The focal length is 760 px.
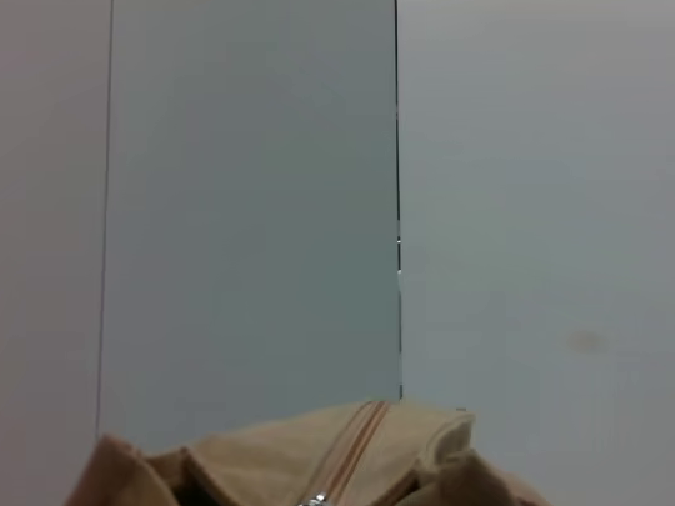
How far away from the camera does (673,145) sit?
841 mm

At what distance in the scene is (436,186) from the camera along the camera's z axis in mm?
885

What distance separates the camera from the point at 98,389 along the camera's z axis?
632 millimetres

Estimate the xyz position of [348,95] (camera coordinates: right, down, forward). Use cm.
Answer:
(1.2, -17.7, 86.3)

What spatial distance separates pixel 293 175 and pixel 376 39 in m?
0.225

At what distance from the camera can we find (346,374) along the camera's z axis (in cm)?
84.0

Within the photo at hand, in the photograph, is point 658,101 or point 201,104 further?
point 658,101

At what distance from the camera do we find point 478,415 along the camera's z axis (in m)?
0.833

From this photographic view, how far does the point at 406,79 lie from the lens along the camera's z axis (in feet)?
2.996

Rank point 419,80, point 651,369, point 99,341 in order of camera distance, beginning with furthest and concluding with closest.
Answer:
point 419,80, point 651,369, point 99,341

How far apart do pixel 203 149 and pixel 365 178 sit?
0.245 metres

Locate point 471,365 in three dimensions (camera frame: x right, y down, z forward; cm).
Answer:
(14.9, 12.5, 84.4)

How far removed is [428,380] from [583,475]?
0.188m

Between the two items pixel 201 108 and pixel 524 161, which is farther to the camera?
pixel 524 161

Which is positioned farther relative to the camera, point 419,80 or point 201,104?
point 419,80

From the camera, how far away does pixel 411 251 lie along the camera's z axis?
0.879m

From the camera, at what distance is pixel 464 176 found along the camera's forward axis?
881 mm

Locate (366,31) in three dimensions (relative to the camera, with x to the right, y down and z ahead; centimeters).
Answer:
(3.4, -25.8, 90.0)

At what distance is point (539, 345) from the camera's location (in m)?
0.833

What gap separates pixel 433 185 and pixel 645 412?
33.6cm

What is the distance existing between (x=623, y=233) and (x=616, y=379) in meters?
0.159

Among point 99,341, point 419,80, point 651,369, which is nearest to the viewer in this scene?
point 99,341

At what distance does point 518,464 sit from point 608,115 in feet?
1.305
